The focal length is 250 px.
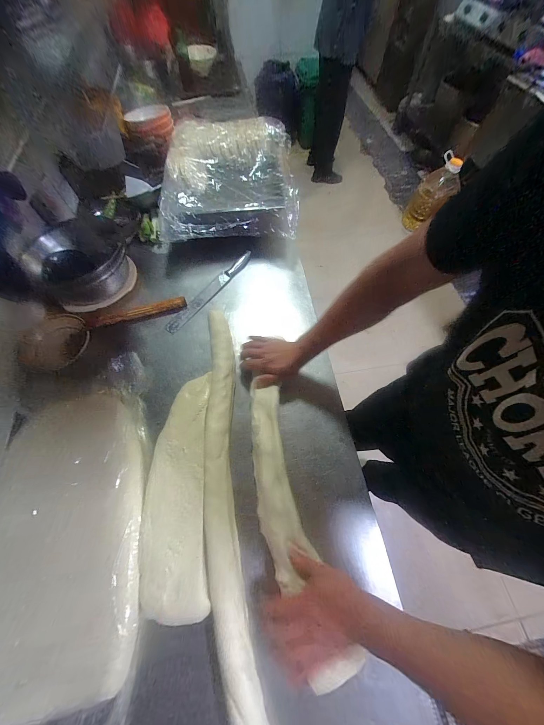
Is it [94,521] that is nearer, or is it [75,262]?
[94,521]

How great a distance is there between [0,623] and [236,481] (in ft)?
1.379

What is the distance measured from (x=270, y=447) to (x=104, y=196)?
0.972m

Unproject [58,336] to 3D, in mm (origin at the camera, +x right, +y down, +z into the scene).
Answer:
(-573, -69, 662)

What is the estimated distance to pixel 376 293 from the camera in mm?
439

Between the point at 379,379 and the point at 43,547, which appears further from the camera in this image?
the point at 379,379

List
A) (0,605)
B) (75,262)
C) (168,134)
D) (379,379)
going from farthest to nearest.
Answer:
(379,379) → (168,134) → (75,262) → (0,605)

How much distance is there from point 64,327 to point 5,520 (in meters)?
0.447

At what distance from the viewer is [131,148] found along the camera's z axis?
34.65 inches

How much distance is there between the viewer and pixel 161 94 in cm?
118.5

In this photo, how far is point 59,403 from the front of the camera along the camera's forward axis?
588mm

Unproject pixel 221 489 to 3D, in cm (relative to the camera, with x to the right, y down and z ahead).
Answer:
(-10.0, 25.3, 49.3)

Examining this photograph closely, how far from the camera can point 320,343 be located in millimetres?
522

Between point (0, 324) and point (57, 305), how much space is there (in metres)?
0.126

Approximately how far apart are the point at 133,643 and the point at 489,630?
1373mm

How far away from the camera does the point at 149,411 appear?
602 millimetres

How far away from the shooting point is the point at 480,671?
26.4cm

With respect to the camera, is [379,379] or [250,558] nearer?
[250,558]

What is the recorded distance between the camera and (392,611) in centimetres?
34.5

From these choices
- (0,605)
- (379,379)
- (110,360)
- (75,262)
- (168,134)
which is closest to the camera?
(0,605)

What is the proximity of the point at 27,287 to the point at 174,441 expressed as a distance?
22.55 inches

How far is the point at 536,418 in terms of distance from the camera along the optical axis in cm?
20.9

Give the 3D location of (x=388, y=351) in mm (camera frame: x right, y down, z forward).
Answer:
(698, -64, 1476)
